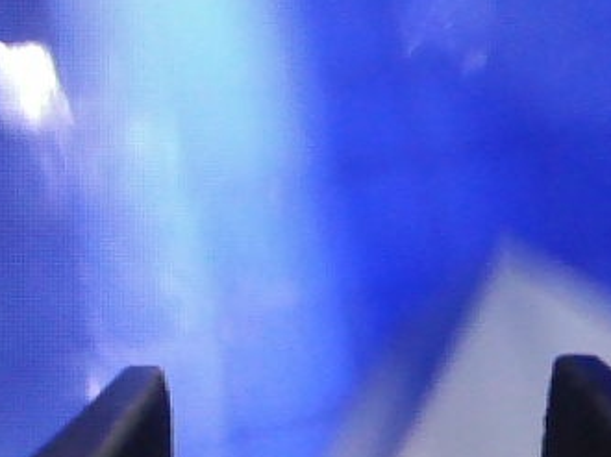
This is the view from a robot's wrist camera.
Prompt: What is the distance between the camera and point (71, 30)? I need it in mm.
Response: 262mm.

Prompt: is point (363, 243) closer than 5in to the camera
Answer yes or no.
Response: No.

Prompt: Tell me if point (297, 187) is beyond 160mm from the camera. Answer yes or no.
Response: Yes.

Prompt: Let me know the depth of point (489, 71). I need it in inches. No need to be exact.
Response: 11in.

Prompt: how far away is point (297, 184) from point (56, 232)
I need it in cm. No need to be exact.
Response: 7cm.

